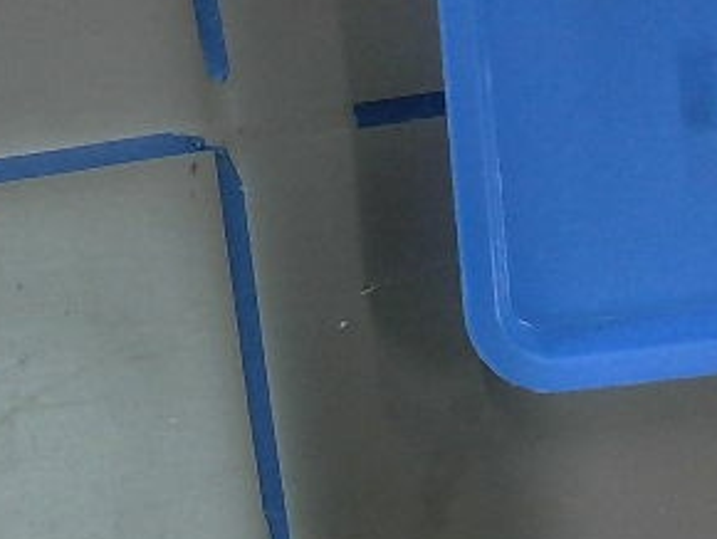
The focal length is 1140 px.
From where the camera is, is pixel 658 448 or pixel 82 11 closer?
pixel 82 11

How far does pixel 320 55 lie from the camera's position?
49.3 centimetres

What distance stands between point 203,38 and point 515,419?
0.21 metres

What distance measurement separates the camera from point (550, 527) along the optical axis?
52.0 cm

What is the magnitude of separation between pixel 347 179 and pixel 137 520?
17.8 cm

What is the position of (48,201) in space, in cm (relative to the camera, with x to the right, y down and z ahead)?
(-13.3, -3.0, 48.5)

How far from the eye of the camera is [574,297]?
0.51 m

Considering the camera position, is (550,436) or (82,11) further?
(550,436)

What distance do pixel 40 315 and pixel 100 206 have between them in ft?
0.18

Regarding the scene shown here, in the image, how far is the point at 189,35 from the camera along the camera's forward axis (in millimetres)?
486

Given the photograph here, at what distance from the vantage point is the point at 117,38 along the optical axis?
48.3 centimetres

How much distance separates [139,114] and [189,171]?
32 millimetres

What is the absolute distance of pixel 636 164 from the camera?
510mm

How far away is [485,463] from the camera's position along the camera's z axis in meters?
0.52

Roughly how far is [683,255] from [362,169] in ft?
0.47

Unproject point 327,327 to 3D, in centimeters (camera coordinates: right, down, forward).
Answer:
(-1.4, 2.5, 50.2)

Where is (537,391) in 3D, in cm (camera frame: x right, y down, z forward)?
(7.8, 5.4, 51.4)

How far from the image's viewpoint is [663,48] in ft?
1.67

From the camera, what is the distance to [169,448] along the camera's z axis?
1.637ft

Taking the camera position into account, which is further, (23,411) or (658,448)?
(658,448)

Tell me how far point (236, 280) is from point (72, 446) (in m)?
0.10
